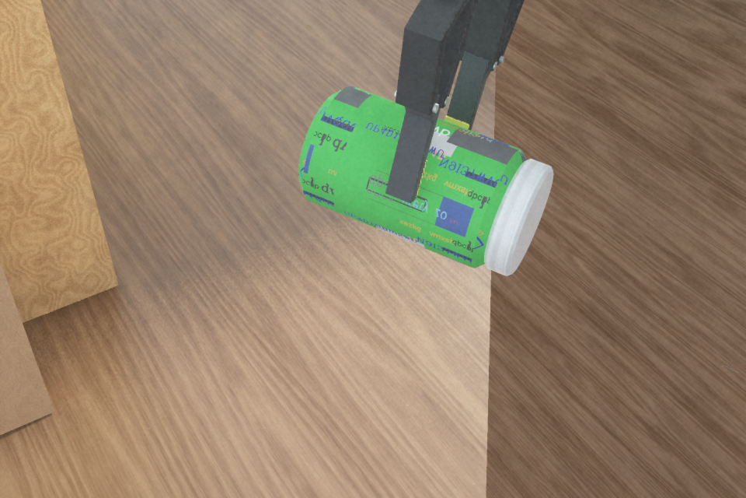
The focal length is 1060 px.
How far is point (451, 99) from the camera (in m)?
0.60
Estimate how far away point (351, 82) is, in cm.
244.8
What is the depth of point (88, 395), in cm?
172.6
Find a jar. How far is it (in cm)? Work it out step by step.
Location: (456, 191)
Edges: (399, 237), (445, 122)
Apparent size = sqrt((445 - 399)^2 + (237 - 122)^2) = 124 px
True size: about 6.7 cm
Depth = focal length * true size / apparent size = 1060 * 6.7 / 124 = 57.3 cm
